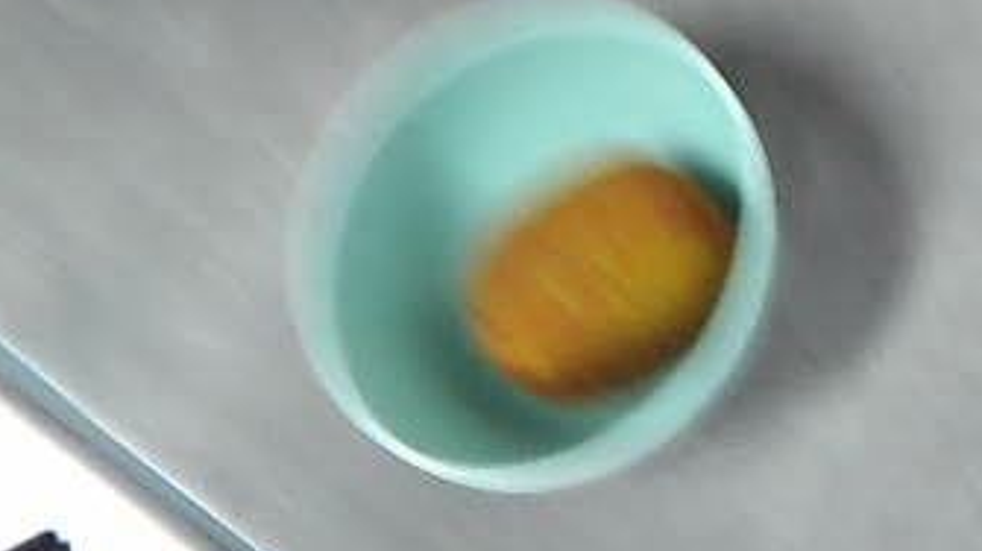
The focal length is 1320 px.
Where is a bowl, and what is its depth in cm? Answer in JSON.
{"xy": [385, 241], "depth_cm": 34.6}
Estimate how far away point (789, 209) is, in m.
0.347
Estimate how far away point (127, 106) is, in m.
0.451
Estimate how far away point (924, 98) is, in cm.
34.0
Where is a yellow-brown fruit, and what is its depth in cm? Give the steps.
Position in the image: (602, 274)
Edges: (496, 367), (708, 191)
Apparent size = √((708 - 496)² + (367 - 191)²) = 276 px
Real size ≈ 6.7 cm
Distance from the camera = focal length · real size / apparent size = 1320 · 6.7 / 276 = 32.0 cm
